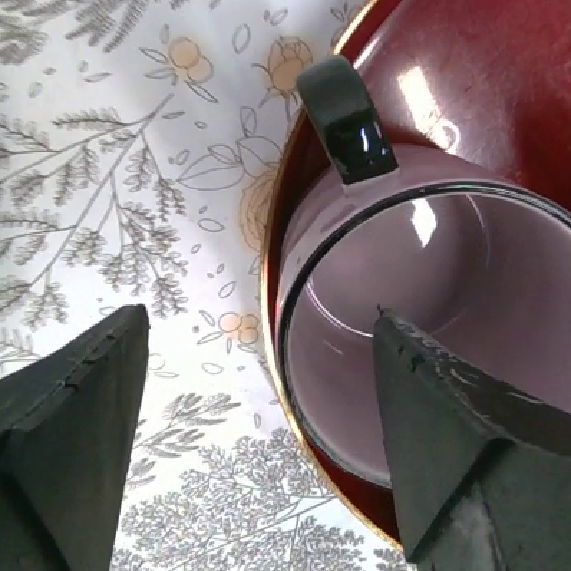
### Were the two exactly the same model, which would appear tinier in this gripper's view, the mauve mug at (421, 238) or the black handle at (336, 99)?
The mauve mug

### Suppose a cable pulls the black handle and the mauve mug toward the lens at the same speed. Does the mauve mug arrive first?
No

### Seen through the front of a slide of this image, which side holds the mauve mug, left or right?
Right

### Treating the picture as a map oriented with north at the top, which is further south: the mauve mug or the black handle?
The mauve mug

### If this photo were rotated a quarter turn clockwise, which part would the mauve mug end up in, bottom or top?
Bottom

